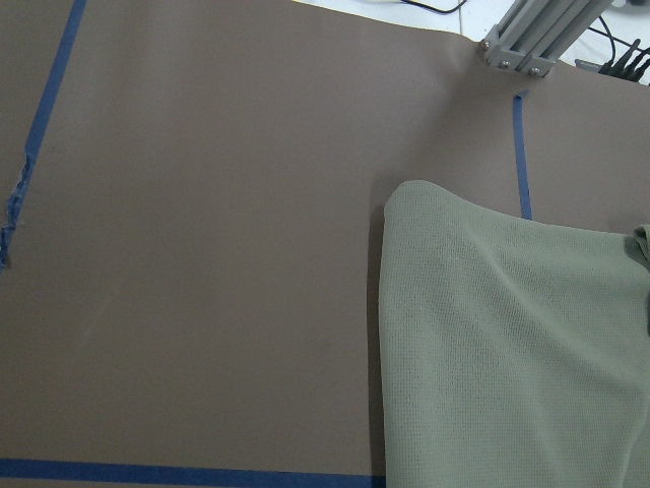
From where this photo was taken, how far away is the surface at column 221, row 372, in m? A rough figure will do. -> Approximately 0.31 m.
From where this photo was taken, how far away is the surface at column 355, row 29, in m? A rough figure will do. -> Approximately 0.45 m.
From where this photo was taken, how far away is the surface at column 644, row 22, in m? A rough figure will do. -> Approximately 0.73 m.
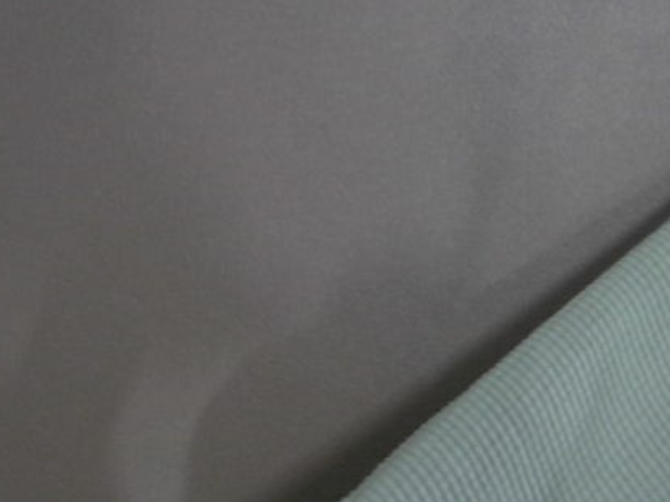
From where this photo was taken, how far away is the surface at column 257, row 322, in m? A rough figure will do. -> Approximately 0.16 m.
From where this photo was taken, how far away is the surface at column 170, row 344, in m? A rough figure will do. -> Approximately 0.15 m.
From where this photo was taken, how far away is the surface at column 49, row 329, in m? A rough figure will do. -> Approximately 0.15 m.
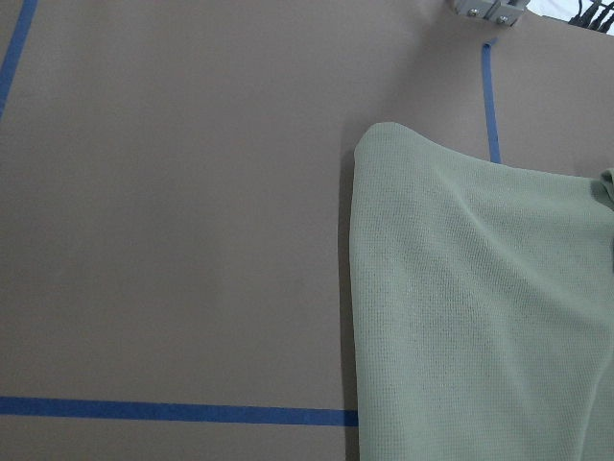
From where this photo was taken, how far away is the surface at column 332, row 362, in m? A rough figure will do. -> Approximately 0.31 m.
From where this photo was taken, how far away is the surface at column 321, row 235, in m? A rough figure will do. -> Approximately 0.34 m.
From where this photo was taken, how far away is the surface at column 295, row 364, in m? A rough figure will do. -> Approximately 0.30 m.
